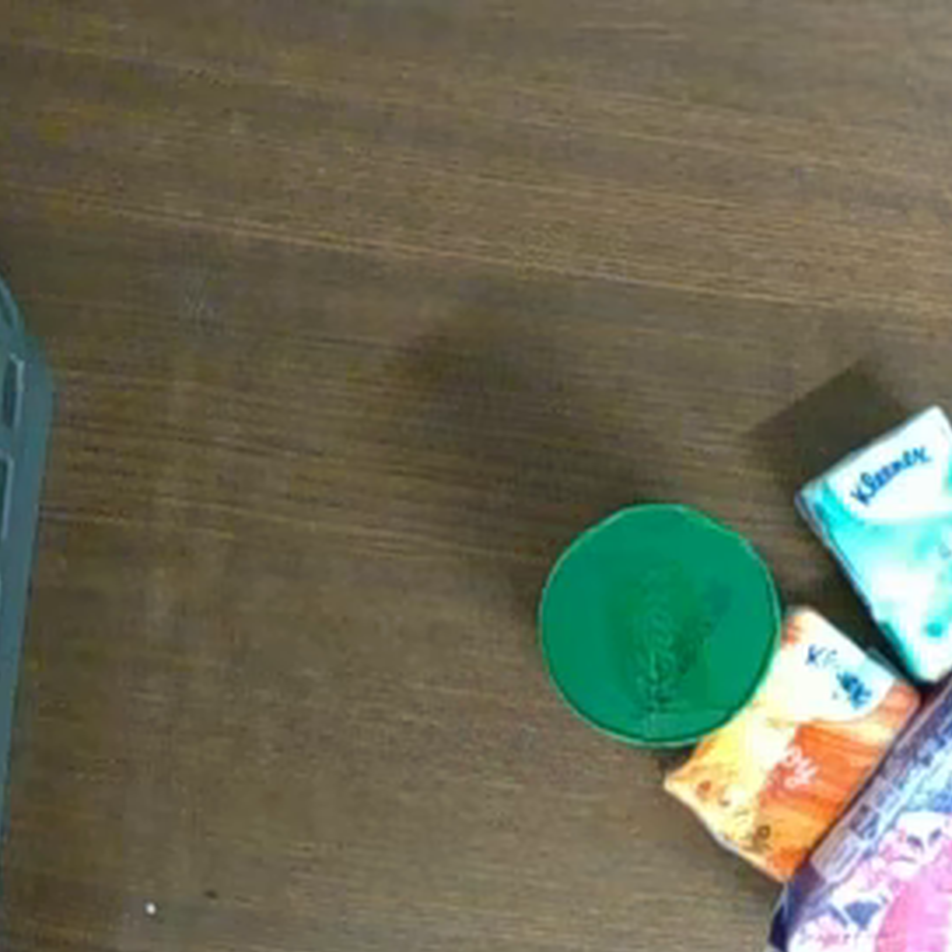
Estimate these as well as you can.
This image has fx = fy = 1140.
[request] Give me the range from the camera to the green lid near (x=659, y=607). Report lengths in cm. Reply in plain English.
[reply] The green lid near (x=659, y=607) is at a depth of 30.9 cm.
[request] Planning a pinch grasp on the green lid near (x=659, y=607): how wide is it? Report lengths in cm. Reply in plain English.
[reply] The estimated width of the green lid near (x=659, y=607) is 6.3 cm.
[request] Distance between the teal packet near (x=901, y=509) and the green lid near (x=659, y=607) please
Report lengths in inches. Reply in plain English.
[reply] The Euclidean distance from the teal packet near (x=901, y=509) to the green lid near (x=659, y=607) measures 4.0 in.
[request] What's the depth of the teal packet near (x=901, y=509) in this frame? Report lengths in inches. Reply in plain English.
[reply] Along the camera's viewing axis, the teal packet near (x=901, y=509) is 14.2 in out.
